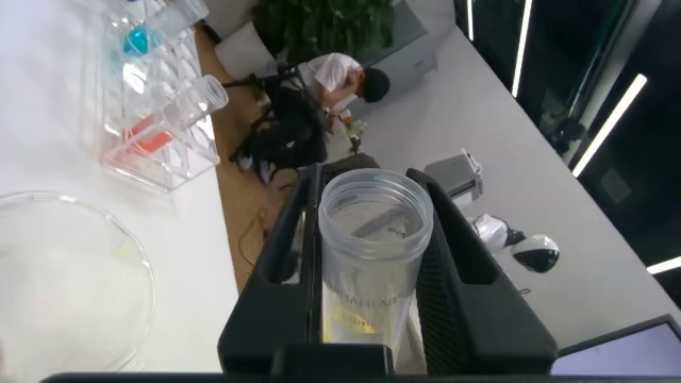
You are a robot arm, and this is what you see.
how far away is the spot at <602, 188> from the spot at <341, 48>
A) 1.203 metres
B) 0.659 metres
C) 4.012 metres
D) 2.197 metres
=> C) 4.012 metres
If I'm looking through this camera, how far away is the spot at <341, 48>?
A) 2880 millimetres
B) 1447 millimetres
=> A) 2880 millimetres
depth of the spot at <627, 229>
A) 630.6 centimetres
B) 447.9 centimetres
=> B) 447.9 centimetres
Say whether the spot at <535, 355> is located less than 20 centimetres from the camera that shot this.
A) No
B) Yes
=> B) Yes
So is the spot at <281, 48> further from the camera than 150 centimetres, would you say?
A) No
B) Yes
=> B) Yes
